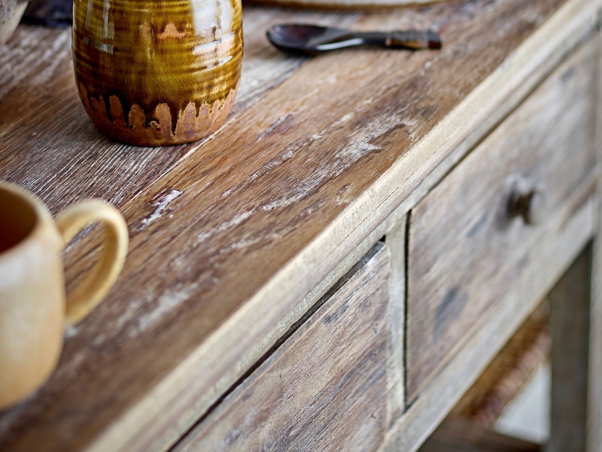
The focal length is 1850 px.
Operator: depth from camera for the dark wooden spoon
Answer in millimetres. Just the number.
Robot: 1069
